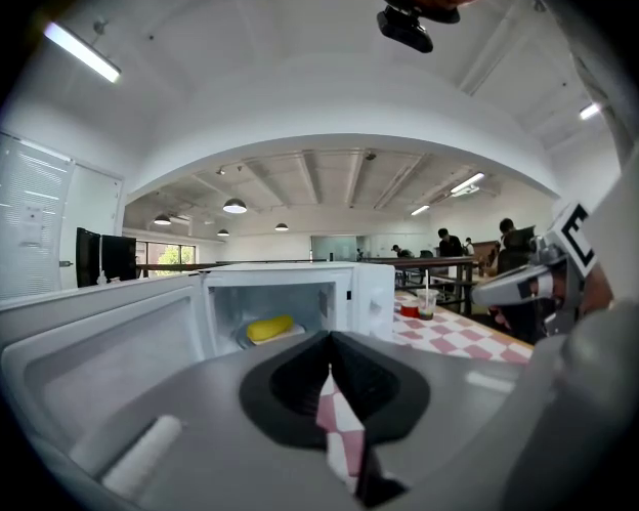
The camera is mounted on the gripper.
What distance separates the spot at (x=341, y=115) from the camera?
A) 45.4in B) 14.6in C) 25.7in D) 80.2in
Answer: A) 45.4in
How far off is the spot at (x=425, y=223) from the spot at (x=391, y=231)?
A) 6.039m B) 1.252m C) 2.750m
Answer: B) 1.252m
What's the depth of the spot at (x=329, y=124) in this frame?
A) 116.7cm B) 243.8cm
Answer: A) 116.7cm
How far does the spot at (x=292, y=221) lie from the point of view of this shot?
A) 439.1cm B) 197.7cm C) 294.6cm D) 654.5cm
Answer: A) 439.1cm
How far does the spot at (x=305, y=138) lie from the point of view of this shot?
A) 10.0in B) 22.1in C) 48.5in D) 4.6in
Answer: C) 48.5in
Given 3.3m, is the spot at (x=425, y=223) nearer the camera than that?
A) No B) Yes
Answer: A) No
